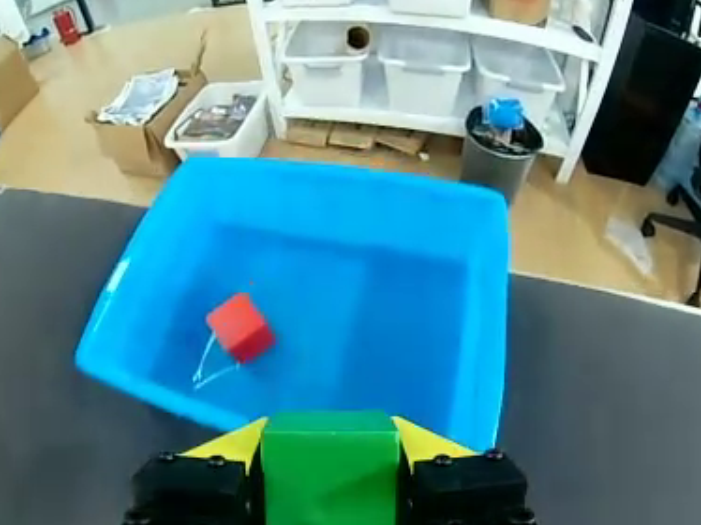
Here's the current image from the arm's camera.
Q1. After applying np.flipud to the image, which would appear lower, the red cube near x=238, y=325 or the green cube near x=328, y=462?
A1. the red cube

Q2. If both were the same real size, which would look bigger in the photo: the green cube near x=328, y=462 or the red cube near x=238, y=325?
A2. the green cube

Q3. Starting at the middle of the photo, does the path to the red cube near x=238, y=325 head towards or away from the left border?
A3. towards

